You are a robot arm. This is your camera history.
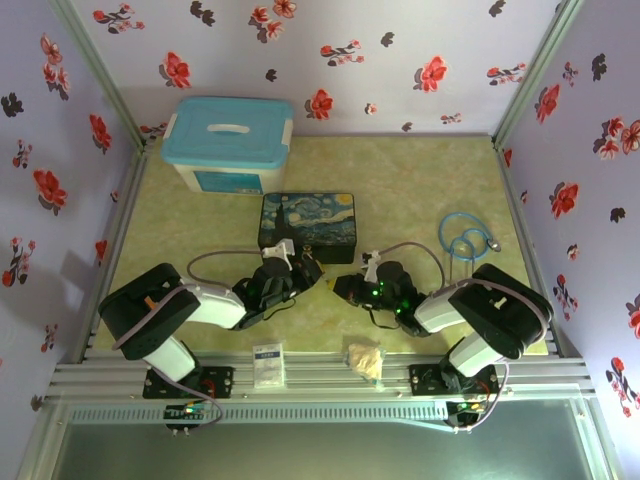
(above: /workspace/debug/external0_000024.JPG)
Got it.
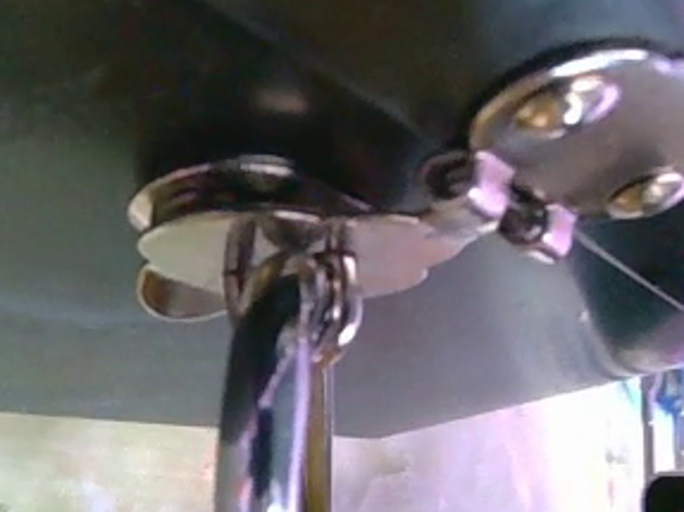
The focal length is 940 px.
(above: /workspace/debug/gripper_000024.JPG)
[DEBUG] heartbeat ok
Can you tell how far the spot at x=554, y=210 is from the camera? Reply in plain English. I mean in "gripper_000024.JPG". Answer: About 8.6 cm from the camera.
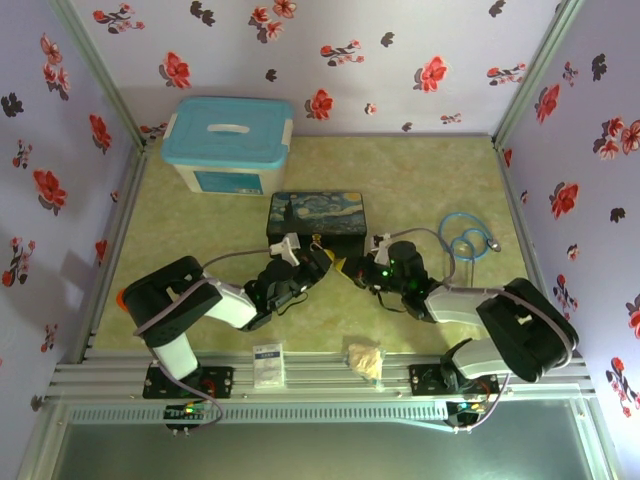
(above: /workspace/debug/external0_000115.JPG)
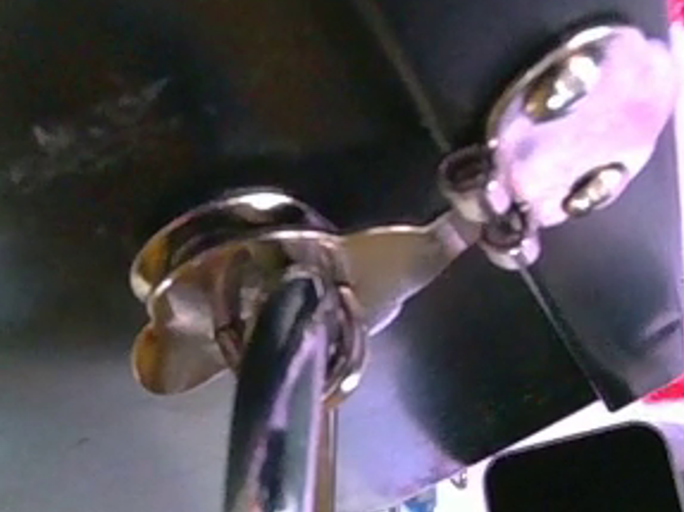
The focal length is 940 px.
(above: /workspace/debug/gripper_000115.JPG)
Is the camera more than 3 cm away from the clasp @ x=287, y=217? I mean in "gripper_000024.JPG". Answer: yes
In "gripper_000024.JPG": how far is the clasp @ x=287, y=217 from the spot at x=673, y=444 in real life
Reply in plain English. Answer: That's roughly 43.5 cm.
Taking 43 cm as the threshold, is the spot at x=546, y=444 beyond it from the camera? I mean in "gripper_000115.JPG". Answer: no
